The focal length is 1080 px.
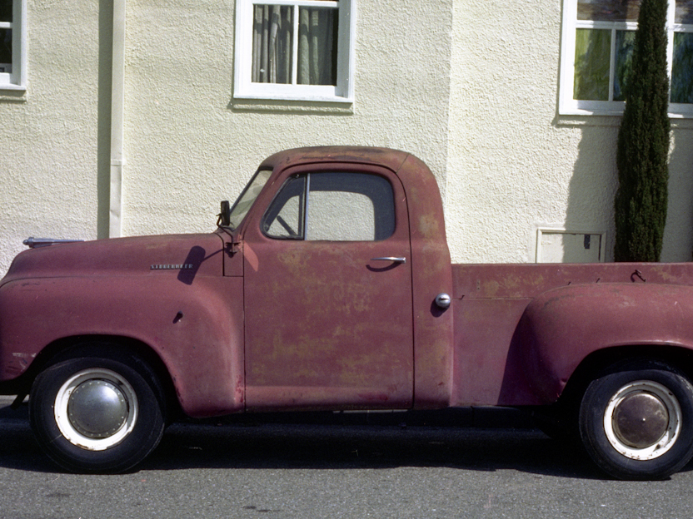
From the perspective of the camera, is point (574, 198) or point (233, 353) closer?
point (233, 353)

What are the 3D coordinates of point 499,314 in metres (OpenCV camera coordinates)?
(0.90, 0.33, 6.33)

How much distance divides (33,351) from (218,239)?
1.23m

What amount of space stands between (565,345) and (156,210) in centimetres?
639

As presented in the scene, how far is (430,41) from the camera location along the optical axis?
448 inches

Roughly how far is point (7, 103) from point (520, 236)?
18.6 feet

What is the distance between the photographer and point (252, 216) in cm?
634

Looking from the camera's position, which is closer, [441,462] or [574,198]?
[441,462]

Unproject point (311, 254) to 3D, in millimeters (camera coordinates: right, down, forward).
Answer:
(-199, -26, 6267)

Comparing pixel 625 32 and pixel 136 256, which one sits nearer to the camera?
pixel 136 256

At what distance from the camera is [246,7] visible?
11.5 metres

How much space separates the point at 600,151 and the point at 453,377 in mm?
6356

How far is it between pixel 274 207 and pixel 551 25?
655cm

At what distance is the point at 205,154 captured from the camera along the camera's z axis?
453 inches

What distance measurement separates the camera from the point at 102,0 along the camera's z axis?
11.4 meters

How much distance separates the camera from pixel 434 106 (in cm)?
1147

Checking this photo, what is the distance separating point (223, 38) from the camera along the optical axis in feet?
37.4

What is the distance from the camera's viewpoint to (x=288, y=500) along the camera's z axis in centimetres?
588

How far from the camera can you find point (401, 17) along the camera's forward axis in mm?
11378

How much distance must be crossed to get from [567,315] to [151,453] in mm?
2707

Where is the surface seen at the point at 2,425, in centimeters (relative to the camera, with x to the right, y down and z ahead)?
(-247, 120, 782)
